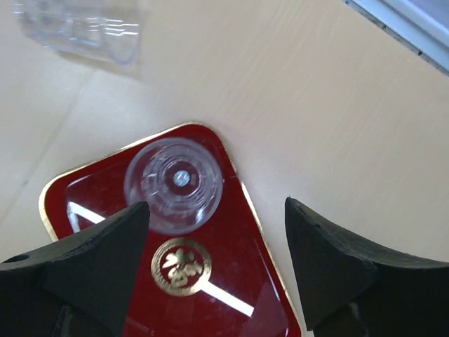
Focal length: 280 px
In this picture, how far from the camera is the red tray? Tell me briefly.

The red tray appears at a camera distance of 0.261 m.

I'd like the distance from the camera to the gold emblem. Tell me briefly.

In this image, the depth of the gold emblem is roughly 0.256 m.

Before I do anything, I need to know how wide the gold emblem is. Tell me briefly.

The real width of the gold emblem is roughly 0.054 m.

